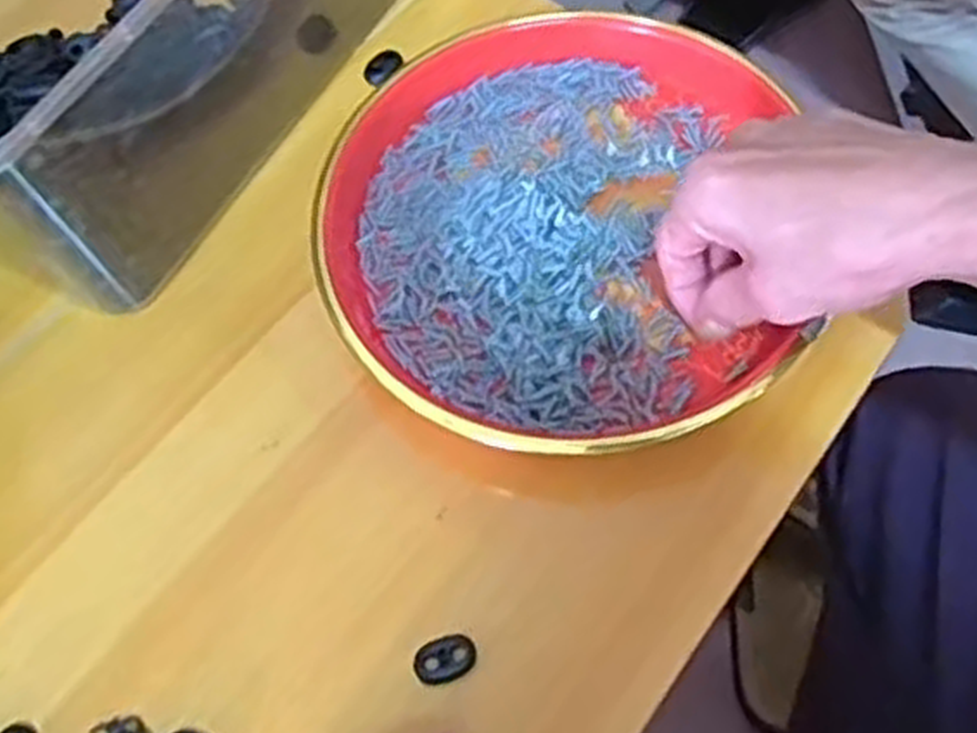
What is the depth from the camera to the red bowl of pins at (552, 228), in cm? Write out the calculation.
Edges: (337, 325), (817, 325)
Real span parallel to the image plane ≈ 20.9 cm
Span in pixels = 817 − 337 = 480 px
Focal length ≈ 1100 px
Distance = focal length × real span / span in pixels = 1100 × 20.9 / 480 = 47.9 cm
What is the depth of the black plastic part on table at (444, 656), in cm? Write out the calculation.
Edges: (412, 660), (477, 660)
Real span parallel to the image plane ≈ 2.3 cm
Span in pixels = 477 − 412 = 65 px
Distance = focal length × real span / span in pixels = 1100 × 2.3 / 65 = 38.9 cm
